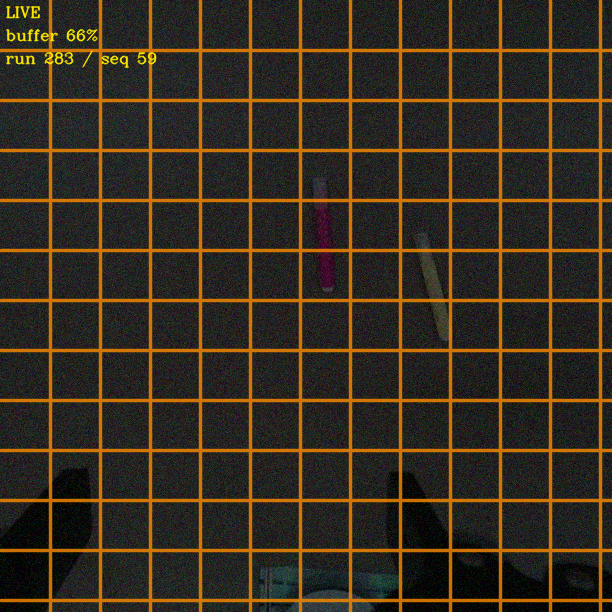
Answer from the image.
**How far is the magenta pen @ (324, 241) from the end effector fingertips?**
446 millimeters

